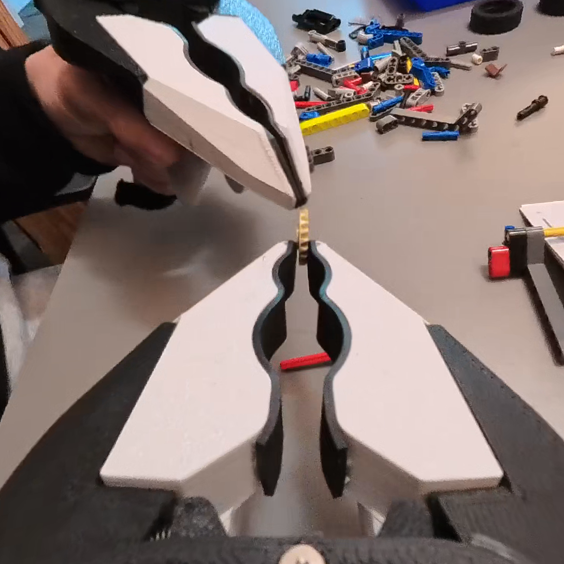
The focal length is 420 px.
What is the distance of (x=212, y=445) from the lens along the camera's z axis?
6.9cm

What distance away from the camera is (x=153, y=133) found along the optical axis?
0.186 metres

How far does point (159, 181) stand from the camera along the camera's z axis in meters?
0.226

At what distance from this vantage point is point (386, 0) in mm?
452

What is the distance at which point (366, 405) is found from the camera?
0.075 m

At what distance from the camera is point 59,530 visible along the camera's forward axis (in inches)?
2.32

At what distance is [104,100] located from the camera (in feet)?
0.644

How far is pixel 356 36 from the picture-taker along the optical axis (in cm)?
40.8

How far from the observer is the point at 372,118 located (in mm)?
312
